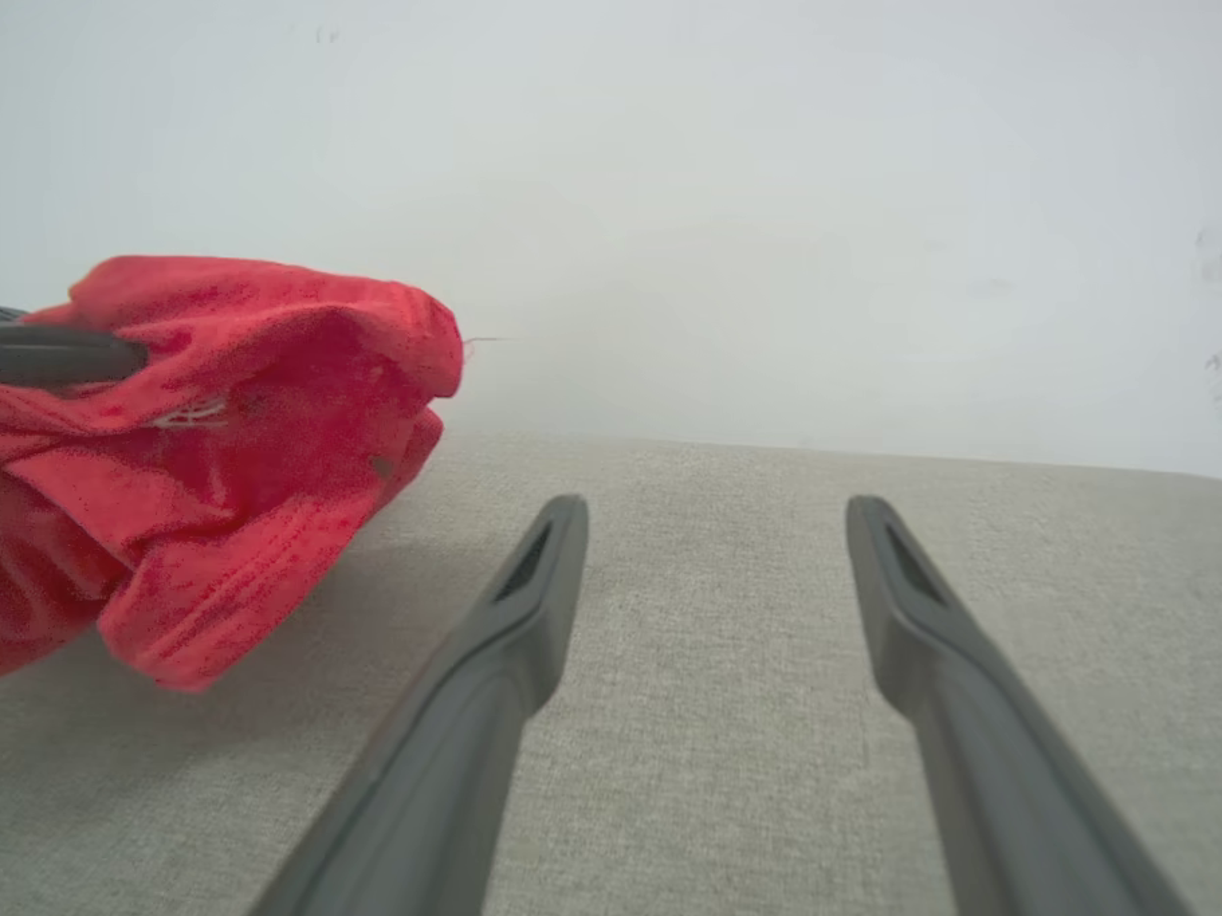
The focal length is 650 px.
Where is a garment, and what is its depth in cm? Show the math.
Pixel: (141, 504)
Edge pixels: (145, 258), (168, 686)
Span in pixels = sqrt((168 - 145)^2 + (686 - 258)^2) = 429 px
Actual span ≈ 12.0 cm
Depth = focal length * actual span / span in pixels = 650 * 12.0 / 429 = 18.2 cm
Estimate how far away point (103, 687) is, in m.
0.231
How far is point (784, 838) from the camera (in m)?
0.188
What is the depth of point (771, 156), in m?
0.505
